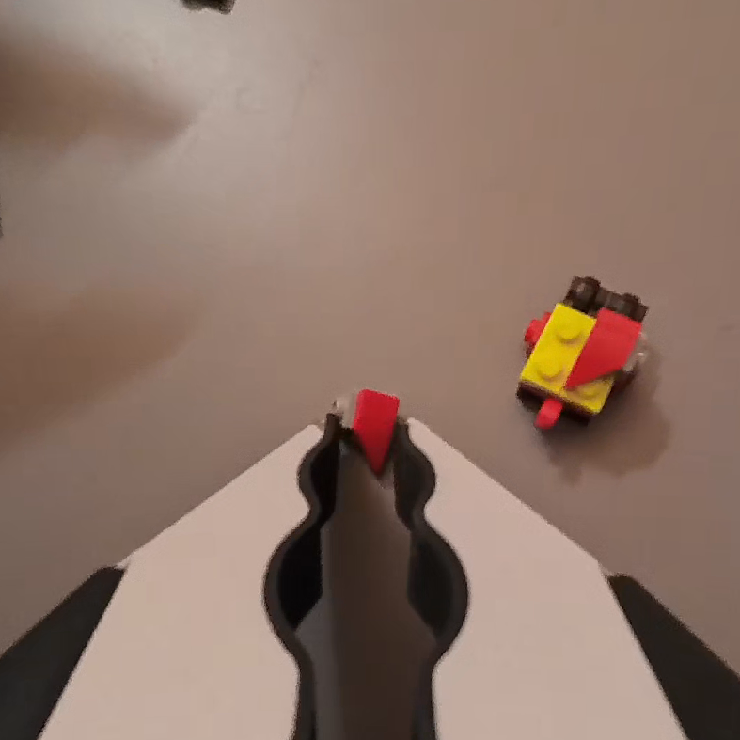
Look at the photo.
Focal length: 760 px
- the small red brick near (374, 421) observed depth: 15.3 cm.
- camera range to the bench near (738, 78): 17.1 cm.
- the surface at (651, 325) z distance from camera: 15.8 cm.
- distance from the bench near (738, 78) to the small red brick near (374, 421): 10.5 cm.
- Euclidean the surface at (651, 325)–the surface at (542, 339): 2.7 cm.
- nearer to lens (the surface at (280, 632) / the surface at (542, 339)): The surface at (280, 632).
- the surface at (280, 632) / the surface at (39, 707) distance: 2.6 cm.
